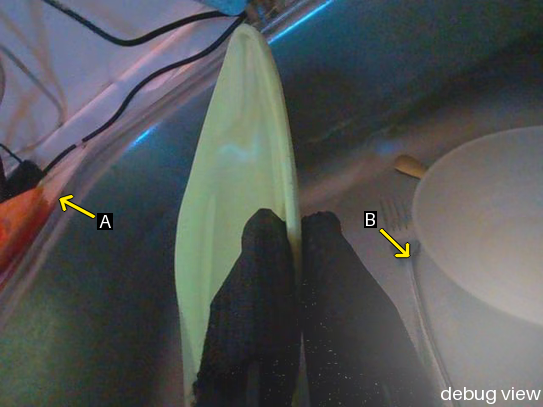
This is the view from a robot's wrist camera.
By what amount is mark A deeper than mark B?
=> 6.6cm.
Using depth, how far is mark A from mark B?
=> 34.5cm.
